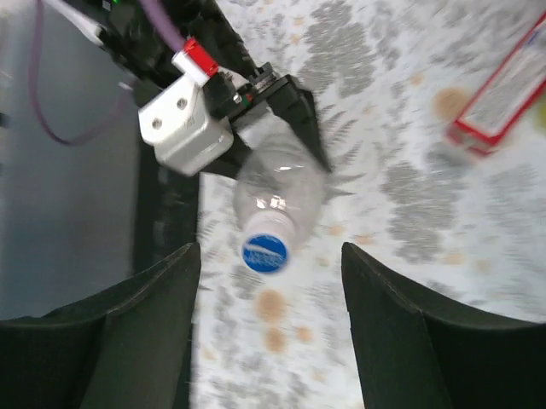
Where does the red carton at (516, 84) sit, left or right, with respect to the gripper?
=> From what I can see, right.
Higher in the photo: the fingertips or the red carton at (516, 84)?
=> The red carton at (516, 84) is higher in the photo.
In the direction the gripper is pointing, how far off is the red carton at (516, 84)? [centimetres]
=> 22.8cm.
